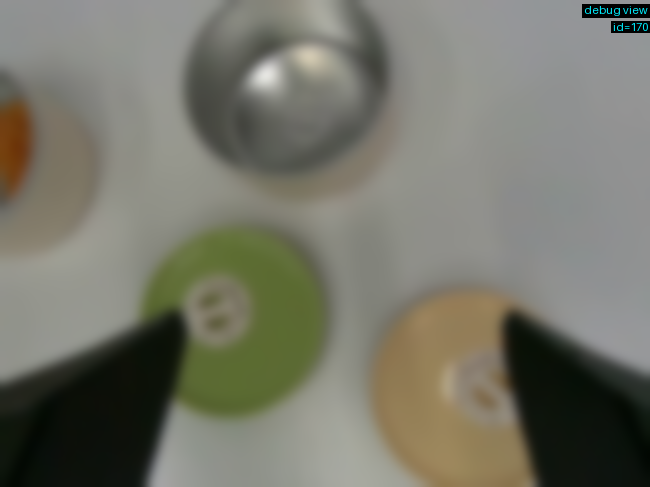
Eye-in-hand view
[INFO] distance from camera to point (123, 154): 36.6 centimeters
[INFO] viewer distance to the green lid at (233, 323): 32.6 centimeters
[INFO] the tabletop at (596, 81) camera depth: 32.2 centimeters
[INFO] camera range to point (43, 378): 9.7 centimeters
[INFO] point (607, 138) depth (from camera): 31.6 centimeters
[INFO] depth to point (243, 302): 32.7 centimeters
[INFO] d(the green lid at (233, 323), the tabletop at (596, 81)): 27.2 centimeters
